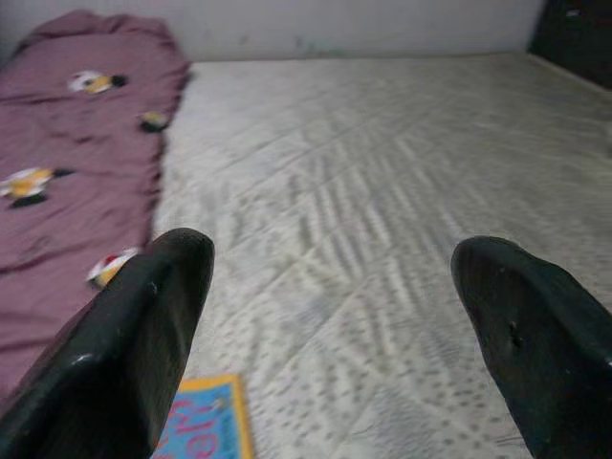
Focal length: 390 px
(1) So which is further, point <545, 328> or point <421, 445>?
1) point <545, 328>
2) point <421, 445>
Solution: 2) point <421, 445>
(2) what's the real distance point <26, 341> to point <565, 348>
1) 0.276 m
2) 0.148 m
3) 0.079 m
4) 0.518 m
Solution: 4) 0.518 m
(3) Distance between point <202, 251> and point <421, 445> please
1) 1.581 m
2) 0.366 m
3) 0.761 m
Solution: 2) 0.366 m
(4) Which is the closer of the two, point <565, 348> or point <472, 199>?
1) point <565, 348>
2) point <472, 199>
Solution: 1) point <565, 348>
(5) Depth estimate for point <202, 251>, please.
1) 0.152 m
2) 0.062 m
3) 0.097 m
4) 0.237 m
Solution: 3) 0.097 m
